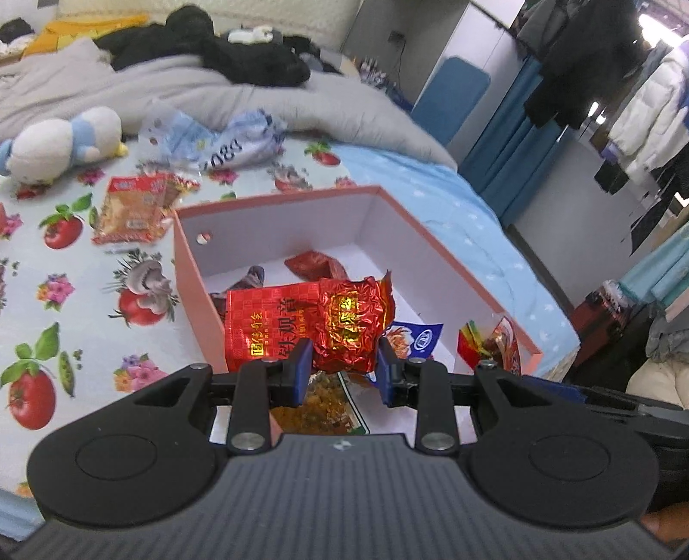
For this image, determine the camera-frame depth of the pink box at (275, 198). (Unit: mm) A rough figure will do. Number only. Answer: 380
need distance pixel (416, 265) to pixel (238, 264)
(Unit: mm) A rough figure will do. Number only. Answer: 250
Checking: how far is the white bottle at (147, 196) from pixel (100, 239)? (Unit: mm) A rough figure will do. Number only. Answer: White bottle not found.
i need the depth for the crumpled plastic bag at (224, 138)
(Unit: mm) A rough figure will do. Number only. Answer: 518
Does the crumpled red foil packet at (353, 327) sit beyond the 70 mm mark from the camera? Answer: Yes.
